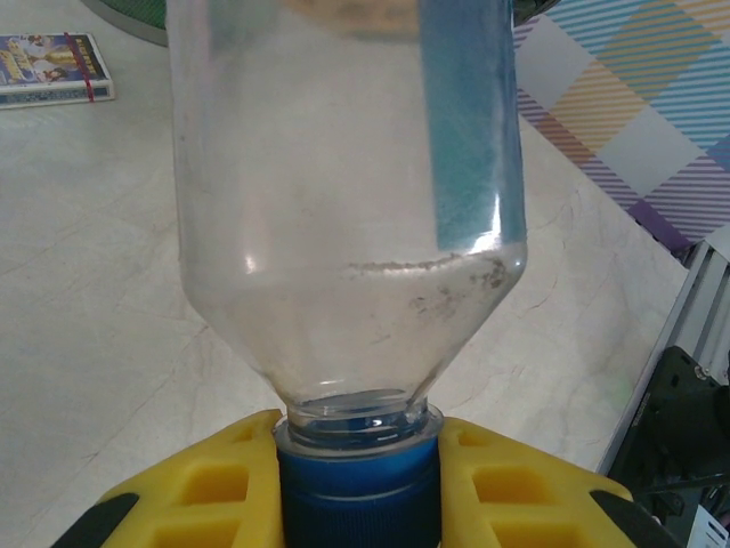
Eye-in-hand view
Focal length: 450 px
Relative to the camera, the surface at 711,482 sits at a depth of 0.354 metres.
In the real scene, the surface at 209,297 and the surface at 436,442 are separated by 0.045 metres, point to point.
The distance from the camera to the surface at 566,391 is 0.383 metres.
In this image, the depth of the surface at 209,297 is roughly 0.060 metres.
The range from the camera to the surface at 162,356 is 0.285 metres.
